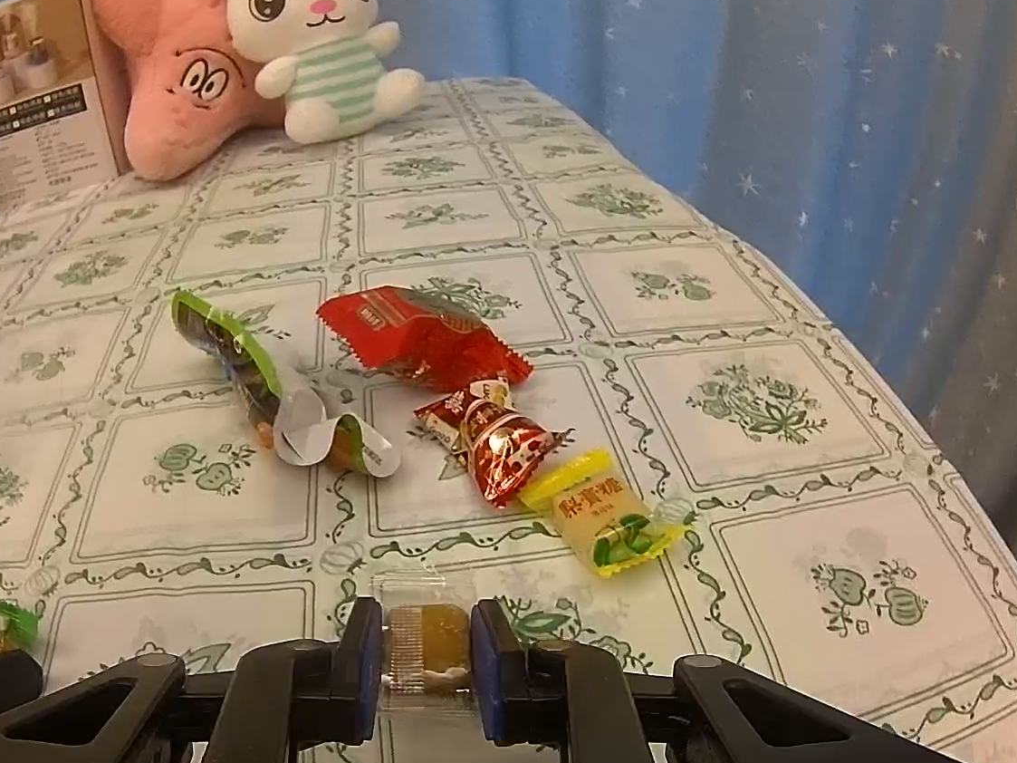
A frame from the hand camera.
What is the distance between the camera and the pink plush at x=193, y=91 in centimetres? Around 45.2 cm
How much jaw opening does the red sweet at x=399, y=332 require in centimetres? Around 3.0 cm
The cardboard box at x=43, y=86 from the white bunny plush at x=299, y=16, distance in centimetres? Around 22.1 cm
